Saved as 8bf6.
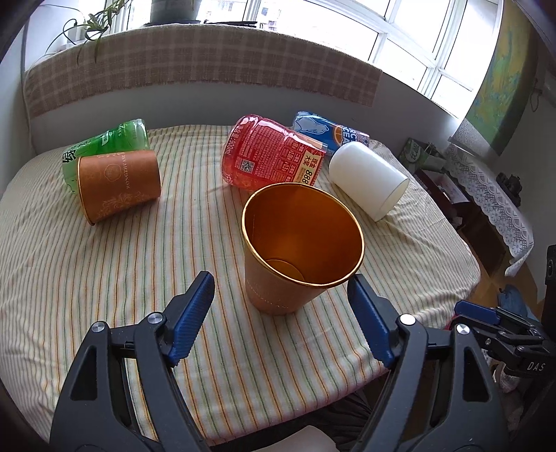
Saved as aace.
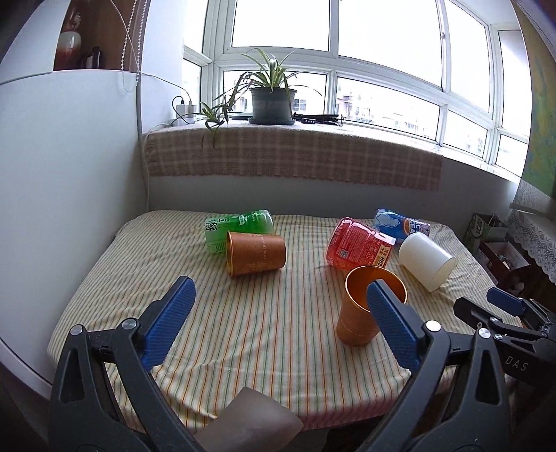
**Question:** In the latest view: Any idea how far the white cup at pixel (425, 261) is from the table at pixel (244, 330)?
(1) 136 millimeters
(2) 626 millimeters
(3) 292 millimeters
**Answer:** 3

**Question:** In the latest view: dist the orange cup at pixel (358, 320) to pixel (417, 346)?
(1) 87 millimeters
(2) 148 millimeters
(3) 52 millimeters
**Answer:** 2

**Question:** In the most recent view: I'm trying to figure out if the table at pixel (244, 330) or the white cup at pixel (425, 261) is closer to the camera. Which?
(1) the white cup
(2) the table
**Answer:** 2

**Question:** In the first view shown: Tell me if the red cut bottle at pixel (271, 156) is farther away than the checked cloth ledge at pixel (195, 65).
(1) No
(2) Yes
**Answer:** 1

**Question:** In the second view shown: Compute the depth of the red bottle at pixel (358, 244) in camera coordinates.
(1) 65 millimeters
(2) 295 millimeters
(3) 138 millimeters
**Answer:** 2

